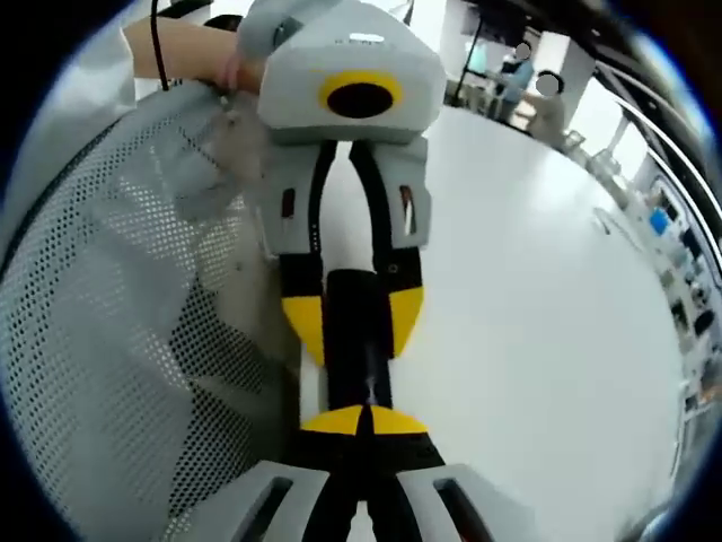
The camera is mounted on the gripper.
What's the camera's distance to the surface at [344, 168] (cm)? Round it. 26 centimetres
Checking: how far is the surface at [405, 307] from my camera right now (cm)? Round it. 13 centimetres
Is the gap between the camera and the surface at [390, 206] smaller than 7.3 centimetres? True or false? false
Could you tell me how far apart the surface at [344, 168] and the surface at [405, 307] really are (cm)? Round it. 21 centimetres
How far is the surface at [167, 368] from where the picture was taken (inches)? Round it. 4 inches
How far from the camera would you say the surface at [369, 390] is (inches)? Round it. 5 inches
